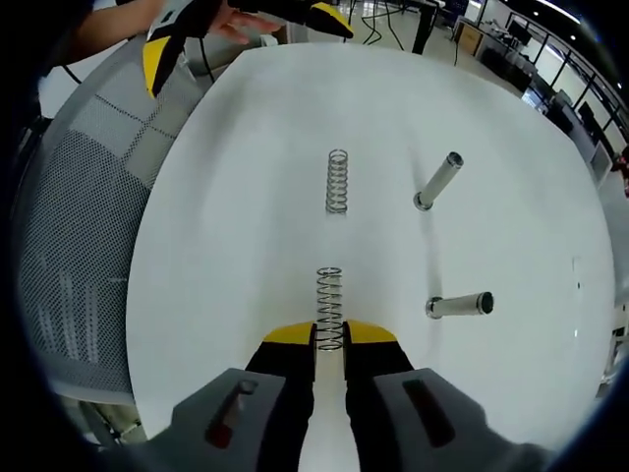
How far is the spot at pixel 174,160 from me, looking through this camera? Don't use digits.
Eighteen centimetres

Could you estimate how far the thin coiled steel spring near 328,289 is from the camera? Don't use digits.
Thirteen centimetres

Quick one: the spot at pixel 453,282 nearer the lens than the spot at pixel 338,171?
Yes

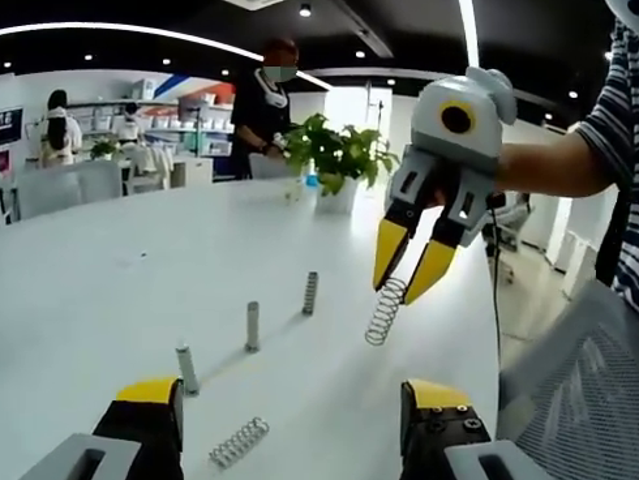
How far is the spot at pixel 251,365 from me, looking through this camera? Don't use digits.
Twenty-five centimetres

Could you estimate how far the flat spring near 237,442 is from the camera? Don't use digits.
Sixteen centimetres

Quick one: the spot at pixel 335,231 nearer the lens than the spot at pixel 436,442?
No

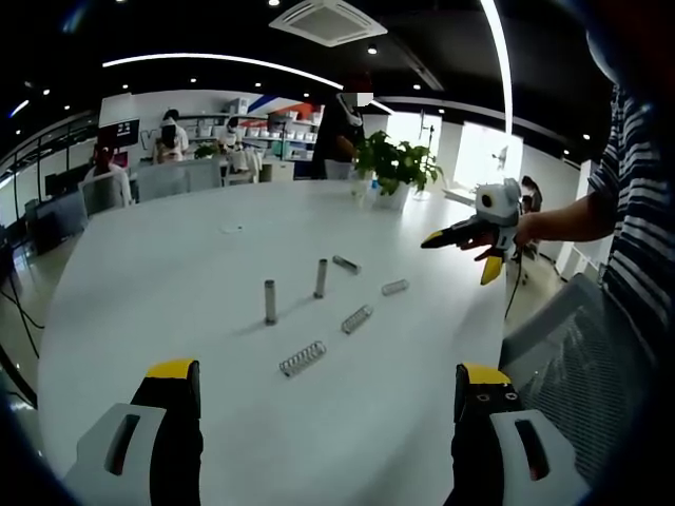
How far is the spot at pixel 167,221 from me, looking through this camera? Don't use digits.
Fifty-one centimetres

Could you estimate how far the pins near 271,302 is from the camera? Don't use digits.
Twenty-four centimetres

Quick one: the spot at pixel 225,346 nearer the lens than the spot at pixel 290,450?
No

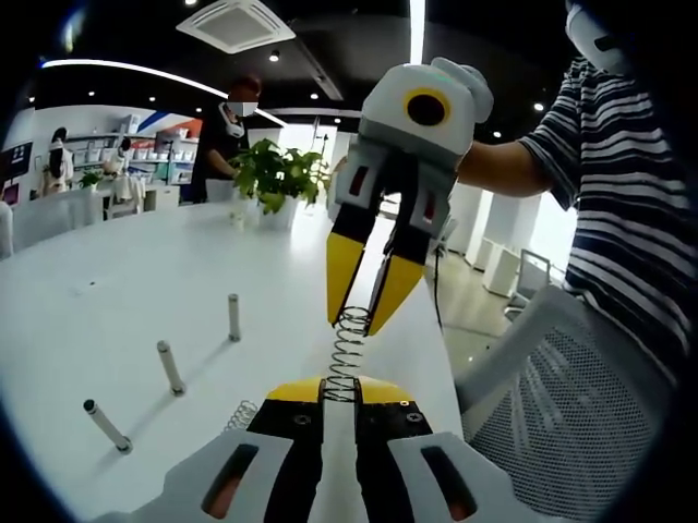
How far is the spot at pixel 384,311 from me, looking through this camera? Don't use digits.
Twelve centimetres

Could you estimate how far the potted plant near 274,175 is from the camera? Don't use digits.
Seventy-three centimetres

Quick one: the spot at pixel 493,317 nearer the lens than the spot at pixel 468,217?
Yes

